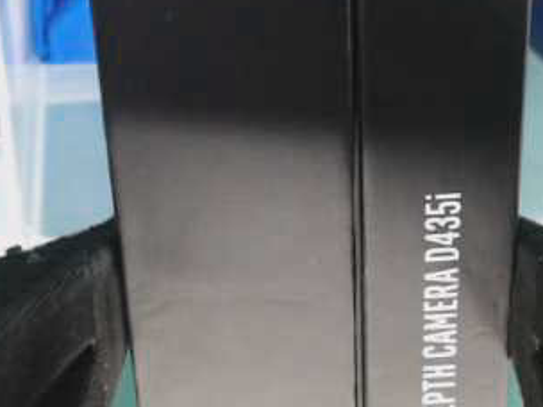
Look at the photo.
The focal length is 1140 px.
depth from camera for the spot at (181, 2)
~5.3 in.

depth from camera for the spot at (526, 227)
~6.0 in.

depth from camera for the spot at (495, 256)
~5.9 in.

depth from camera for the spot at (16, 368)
~4.8 in.

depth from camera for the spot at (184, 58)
~5.4 in.

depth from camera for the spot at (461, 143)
~5.6 in.

